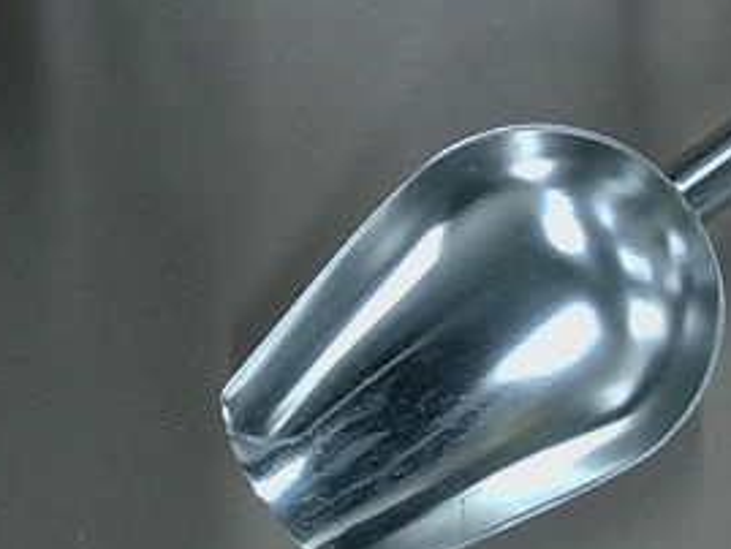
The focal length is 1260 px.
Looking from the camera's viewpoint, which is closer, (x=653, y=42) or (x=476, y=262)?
(x=476, y=262)

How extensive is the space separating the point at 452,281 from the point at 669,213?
6.4cm

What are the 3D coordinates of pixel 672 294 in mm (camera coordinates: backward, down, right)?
(-341, 6, 84)

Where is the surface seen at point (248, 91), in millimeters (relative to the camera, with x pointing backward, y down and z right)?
(-385, -55, -35)

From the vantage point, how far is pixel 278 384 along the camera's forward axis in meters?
0.364

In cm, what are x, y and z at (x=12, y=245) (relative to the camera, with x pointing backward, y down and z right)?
(-38.5, -0.8, -10.7)

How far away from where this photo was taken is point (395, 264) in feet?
1.165

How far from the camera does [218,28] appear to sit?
38.7cm

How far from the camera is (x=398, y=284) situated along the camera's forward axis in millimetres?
357

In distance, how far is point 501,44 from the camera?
38.3cm

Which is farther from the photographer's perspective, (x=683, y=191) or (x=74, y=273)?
(x=74, y=273)

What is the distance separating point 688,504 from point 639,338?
0.059 meters

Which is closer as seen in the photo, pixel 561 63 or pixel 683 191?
pixel 683 191

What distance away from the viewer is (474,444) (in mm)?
361

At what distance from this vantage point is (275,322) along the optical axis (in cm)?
38.0

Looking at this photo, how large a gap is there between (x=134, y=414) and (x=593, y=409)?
0.137 meters

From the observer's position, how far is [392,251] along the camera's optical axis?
0.354m

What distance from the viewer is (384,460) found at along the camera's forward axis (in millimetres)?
365

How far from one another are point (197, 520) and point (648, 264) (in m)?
0.154

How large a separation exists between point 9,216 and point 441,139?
13.3 centimetres
